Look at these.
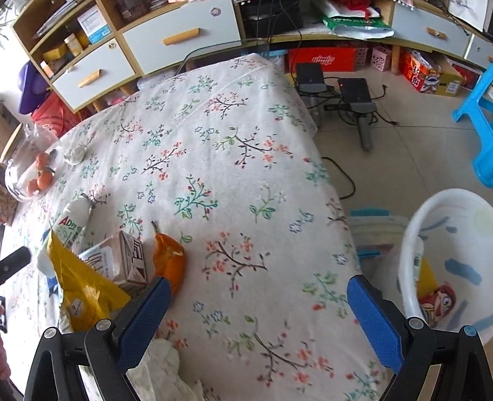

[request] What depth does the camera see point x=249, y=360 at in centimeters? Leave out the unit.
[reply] 14.1
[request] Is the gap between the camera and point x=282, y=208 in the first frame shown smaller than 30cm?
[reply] Yes
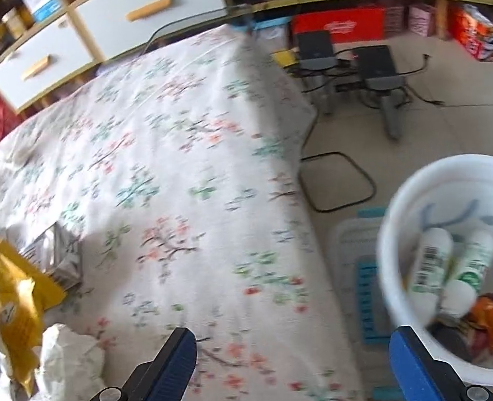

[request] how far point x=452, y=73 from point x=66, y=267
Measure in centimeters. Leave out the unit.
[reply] 97.6
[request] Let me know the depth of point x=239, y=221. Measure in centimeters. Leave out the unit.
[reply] 23.0
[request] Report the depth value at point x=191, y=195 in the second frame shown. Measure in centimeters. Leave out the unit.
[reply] 25.6
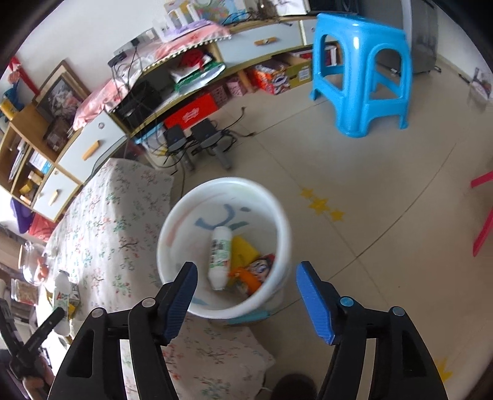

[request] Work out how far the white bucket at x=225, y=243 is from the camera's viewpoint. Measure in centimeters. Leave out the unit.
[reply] 33.9
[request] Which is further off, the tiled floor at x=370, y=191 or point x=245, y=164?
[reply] point x=245, y=164
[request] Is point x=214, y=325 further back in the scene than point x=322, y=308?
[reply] Yes
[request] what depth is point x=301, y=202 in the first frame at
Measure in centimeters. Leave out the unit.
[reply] 19.4
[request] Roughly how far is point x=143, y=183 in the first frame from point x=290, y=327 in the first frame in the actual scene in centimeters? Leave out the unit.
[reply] 21.9
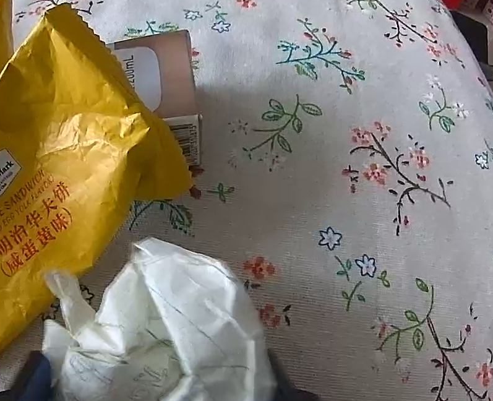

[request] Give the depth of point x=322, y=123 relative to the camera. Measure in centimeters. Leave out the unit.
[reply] 17.3
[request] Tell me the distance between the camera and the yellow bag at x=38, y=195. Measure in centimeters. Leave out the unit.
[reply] 11.4
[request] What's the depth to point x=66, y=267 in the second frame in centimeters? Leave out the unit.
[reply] 22.9
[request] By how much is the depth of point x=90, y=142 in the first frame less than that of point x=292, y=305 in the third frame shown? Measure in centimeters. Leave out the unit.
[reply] 13.0
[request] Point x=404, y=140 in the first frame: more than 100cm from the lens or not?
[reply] No
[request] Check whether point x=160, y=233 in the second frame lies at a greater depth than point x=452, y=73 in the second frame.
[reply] No
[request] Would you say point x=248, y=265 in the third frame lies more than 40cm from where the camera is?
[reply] No
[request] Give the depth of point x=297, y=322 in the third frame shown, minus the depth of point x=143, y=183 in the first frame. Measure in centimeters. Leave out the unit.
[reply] 18.1
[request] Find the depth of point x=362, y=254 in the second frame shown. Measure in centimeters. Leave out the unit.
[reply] 39.1
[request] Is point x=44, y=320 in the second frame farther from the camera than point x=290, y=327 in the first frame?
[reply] Yes
